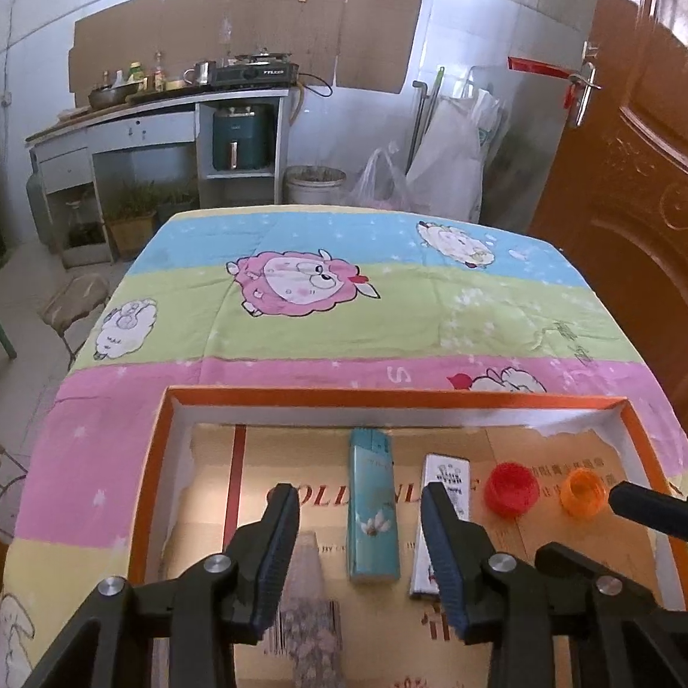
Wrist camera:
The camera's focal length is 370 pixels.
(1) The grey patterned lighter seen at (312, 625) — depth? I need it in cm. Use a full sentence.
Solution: In camera coordinates, the grey patterned lighter seen at (312, 625) has a depth of 12.1 cm.
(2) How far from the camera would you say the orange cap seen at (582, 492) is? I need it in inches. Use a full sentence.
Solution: Along the camera's viewing axis, the orange cap seen at (582, 492) is 7.5 in out.
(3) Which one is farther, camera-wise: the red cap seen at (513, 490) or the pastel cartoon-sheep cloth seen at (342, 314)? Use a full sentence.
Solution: Between the red cap seen at (513, 490) and the pastel cartoon-sheep cloth seen at (342, 314), the object deeper in the scene is the pastel cartoon-sheep cloth.
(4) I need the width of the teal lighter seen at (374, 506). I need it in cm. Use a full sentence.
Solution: Edge to edge, the teal lighter seen at (374, 506) spans 2.2 cm.
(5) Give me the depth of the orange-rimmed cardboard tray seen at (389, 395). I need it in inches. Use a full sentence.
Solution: Seen from the camera, the orange-rimmed cardboard tray seen at (389, 395) lies at a depth of 7.6 in.
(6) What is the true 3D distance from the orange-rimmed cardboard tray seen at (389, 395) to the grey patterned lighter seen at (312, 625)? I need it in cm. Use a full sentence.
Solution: The 3D distance between the orange-rimmed cardboard tray seen at (389, 395) and the grey patterned lighter seen at (312, 625) comes to 11.9 cm.
